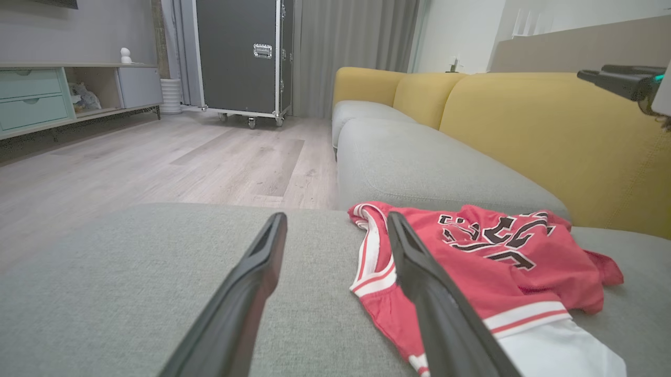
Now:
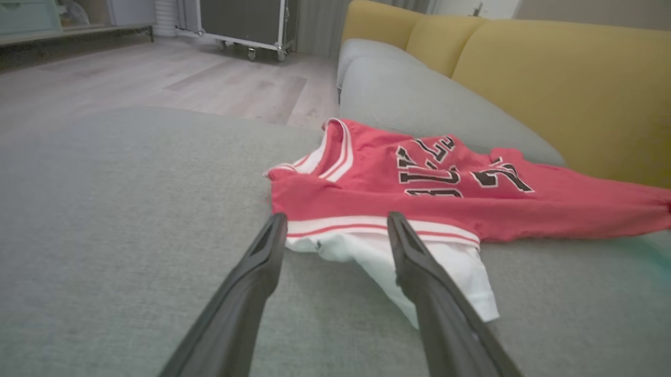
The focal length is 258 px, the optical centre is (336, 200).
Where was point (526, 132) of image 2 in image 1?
[521, 180]
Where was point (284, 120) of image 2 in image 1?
[285, 183]
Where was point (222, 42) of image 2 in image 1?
[224, 114]
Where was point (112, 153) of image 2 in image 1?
[120, 272]
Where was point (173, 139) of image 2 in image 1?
[180, 246]
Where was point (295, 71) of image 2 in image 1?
[293, 134]
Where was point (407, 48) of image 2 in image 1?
[394, 105]
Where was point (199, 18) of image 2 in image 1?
[202, 95]
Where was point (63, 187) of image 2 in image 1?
[72, 321]
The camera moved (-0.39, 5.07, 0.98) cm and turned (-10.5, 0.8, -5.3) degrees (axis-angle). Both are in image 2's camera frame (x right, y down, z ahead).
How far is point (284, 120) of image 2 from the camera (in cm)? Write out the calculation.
In image 1: (285, 183)
Lens distortion: small
With the camera's turn undone = (285, 183) rotated by (10.5, -0.8, 5.3) degrees = (284, 129)
Shift in y = 129 - 120 = 9 px, too small to triangulate
Depth ≈ 134.4 cm
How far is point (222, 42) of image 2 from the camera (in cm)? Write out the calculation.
In image 1: (224, 114)
Lens distortion: small
With the camera's turn undone = (224, 114) rotated by (10.5, -0.8, 5.3) degrees = (221, 45)
Shift in y = 45 - 42 = 3 px, too small to triangulate
Depth ≈ 244.3 cm
